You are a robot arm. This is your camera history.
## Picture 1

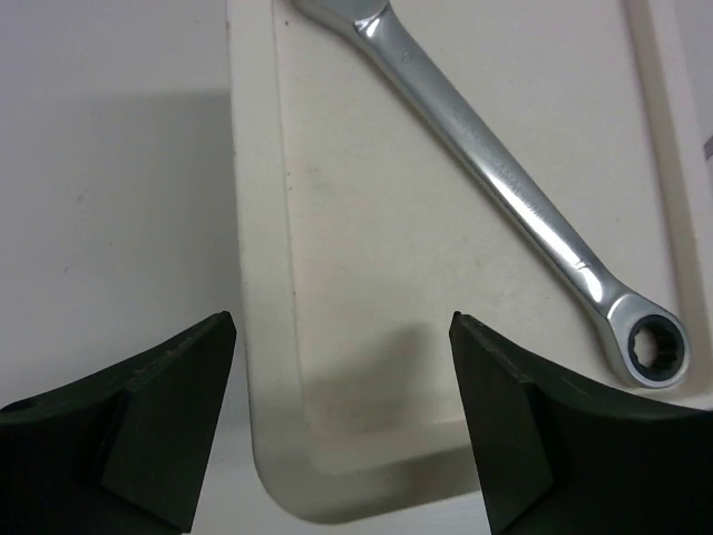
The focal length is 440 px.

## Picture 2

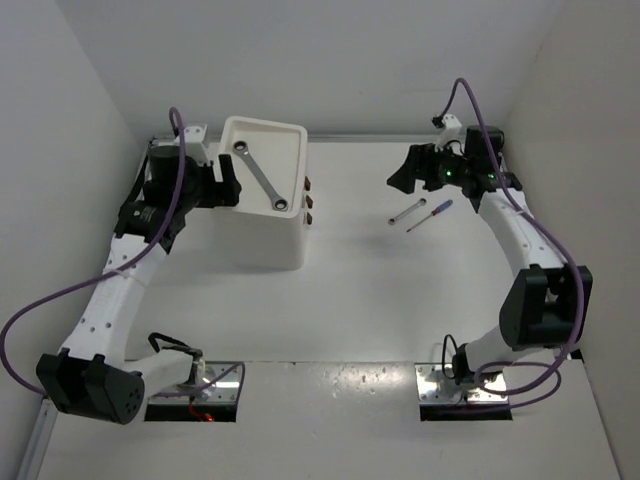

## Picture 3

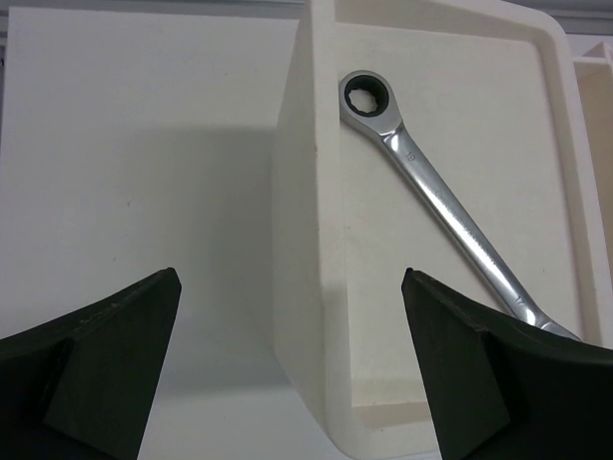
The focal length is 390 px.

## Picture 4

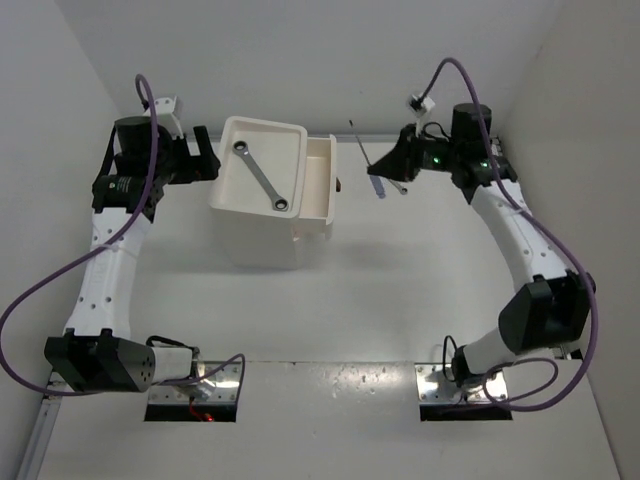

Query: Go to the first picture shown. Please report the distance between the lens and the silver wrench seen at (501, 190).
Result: 16.8 cm
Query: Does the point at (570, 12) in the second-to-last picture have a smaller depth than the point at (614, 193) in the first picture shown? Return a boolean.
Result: false
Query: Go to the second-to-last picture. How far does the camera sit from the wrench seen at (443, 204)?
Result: 24.2 cm
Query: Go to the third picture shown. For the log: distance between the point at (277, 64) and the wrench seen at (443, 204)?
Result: 36.3 cm
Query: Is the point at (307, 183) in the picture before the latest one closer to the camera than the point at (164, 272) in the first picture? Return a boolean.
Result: true
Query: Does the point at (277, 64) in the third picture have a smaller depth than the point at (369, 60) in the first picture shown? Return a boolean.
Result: false
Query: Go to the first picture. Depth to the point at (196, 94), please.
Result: 40.9 cm
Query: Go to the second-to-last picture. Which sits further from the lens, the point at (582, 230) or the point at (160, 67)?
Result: the point at (160, 67)
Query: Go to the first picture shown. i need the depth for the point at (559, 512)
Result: 7.4 cm
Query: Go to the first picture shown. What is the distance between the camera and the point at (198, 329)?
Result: 12.6 cm
